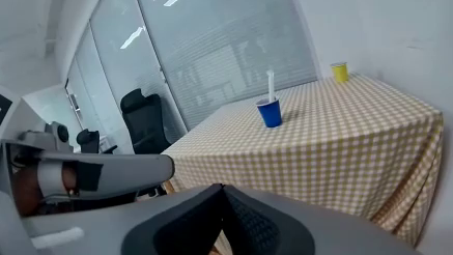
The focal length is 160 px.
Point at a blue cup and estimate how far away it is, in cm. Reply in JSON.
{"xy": [271, 113], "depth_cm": 41.7}
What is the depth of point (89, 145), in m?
1.597
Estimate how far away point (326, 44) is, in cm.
66.7
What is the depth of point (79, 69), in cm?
221.2
